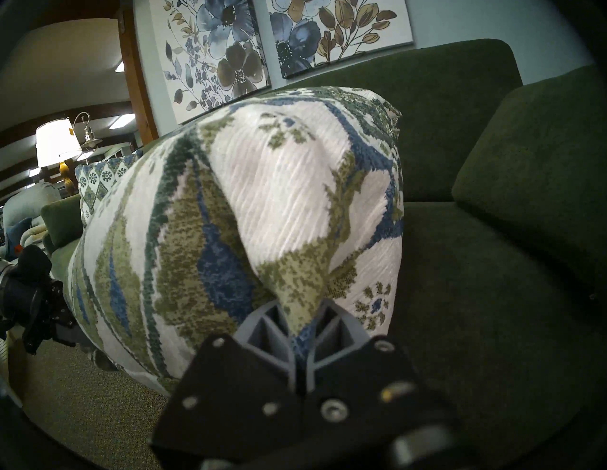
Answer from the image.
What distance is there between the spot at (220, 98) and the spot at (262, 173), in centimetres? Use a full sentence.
A straight line from the spot at (220, 98) to the spot at (262, 173) would be 149.3 cm long.
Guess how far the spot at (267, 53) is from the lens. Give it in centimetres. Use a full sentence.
The image puts the spot at (267, 53) at a depth of 105.9 cm.
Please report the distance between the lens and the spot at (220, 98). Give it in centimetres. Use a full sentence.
Seen from the camera, the spot at (220, 98) lies at a depth of 127.6 cm.
